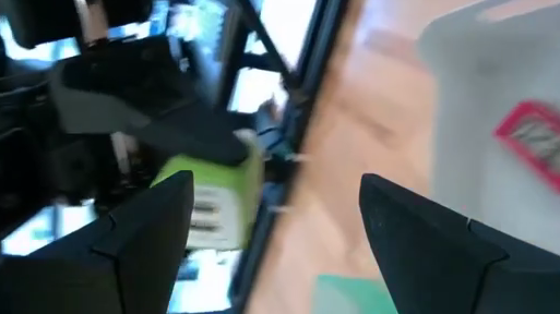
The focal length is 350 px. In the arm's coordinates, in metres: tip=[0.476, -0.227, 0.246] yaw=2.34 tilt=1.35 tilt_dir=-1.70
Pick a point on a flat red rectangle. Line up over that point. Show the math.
Flat red rectangle: at (543, 142)
Spot straight below the gripper: right of the picture
Gap right in the picture ≈ -0.042 m
Gap up in the picture ≈ 0.073 m
Picture right, in the arm's axes = (cos(yaw), sin(yaw)) = (cos(2.34), sin(2.34)) = (-0.696, 0.718)
Picture up, in the arm's axes = (-sin(yaw), cos(yaw)) = (-0.718, -0.696)
Move = gap right * picture right + gap up * picture up = -0.042 * (-0.696, 0.718) + 0.073 * (-0.718, -0.696) = (-0.023, -0.081) m
New position = tip + move = (0.476, -0.227) + (-0.023, -0.081) = (0.453, -0.308) m
Distance to move = sqrt((-0.023)^2 + (-0.081)^2) = 0.084 m
Lined up already (within 0.02 m)? 0.084 >= 0.02, so no
